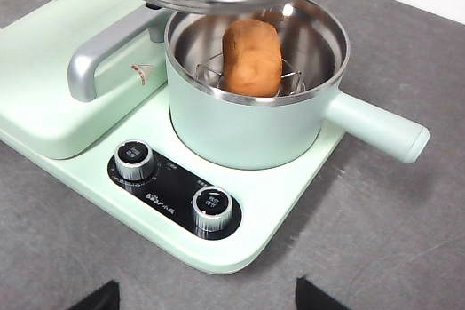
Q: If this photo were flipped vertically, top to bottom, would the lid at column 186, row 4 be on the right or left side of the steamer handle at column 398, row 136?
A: left
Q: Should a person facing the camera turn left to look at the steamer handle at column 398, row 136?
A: yes
